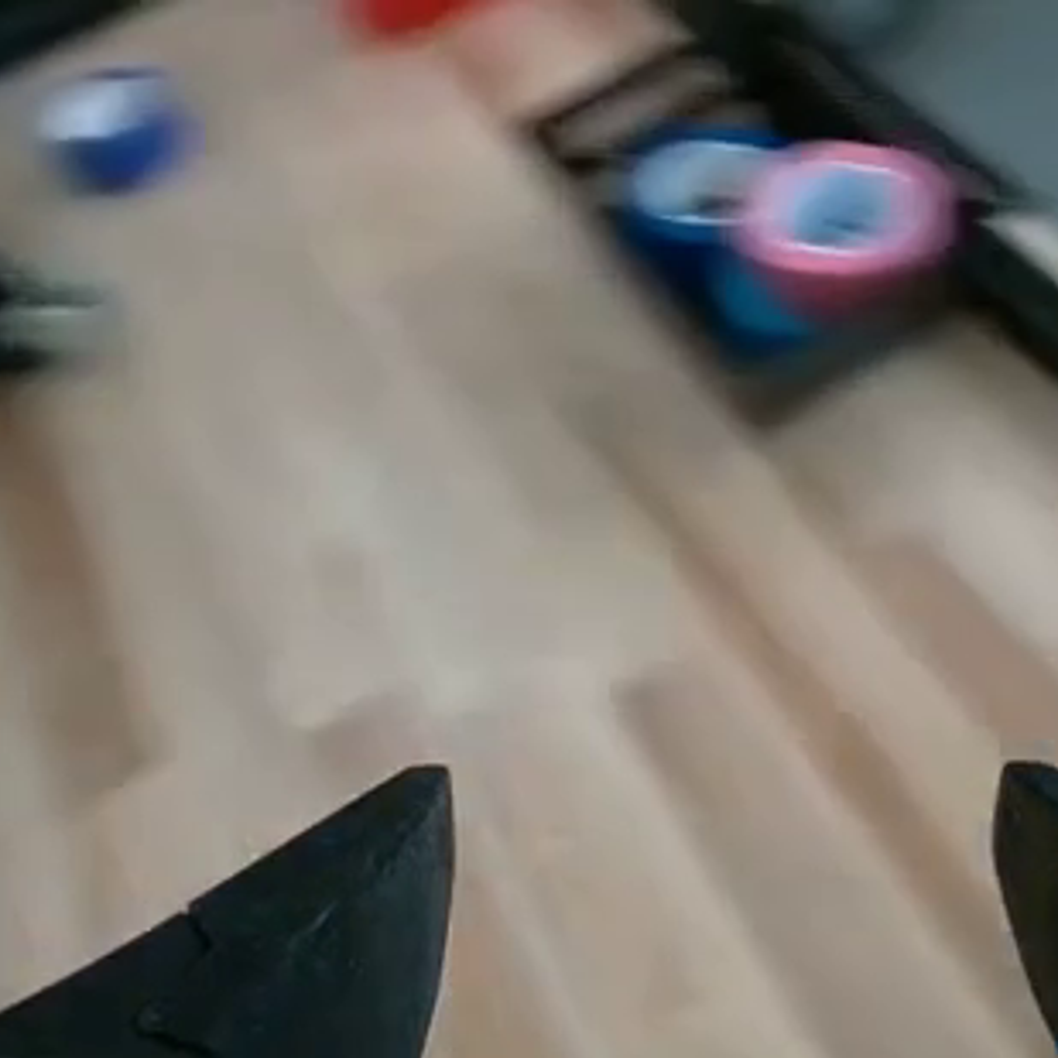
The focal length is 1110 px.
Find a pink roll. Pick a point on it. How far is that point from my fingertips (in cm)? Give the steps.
Where the fingertips would meet: pixel (743, 804), depth ≈ 10.9 cm
Pink roll: pixel (847, 224), depth ≈ 36.4 cm
Forward = object depth - fingertip depth = 36.4 - 10.9 = 25.5 cm
Right of the fingertips ≈ 5.9 cm
Down from the fingertips ≈ -14.8 cm
Total distance = sqrt(forward^2 + right^2 + down^2) = sqrt(25.5^2 + 5.9^2 + (-14.8)^2) = 30.1 cm
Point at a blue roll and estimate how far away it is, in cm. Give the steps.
Position in the image: (111, 121)
Edge pixels: (57, 160), (176, 100)
Size in pixels = sqrt((176 - 57)^2 + (160 - 100)^2) = 133 px
True size ≈ 6.3 cm
Distance = focal length * true size / size in pixels = 1110 * 6.3 / 133 = 52.6 cm
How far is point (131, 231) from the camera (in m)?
0.513
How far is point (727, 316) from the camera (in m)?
0.385
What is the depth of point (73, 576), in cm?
41.6
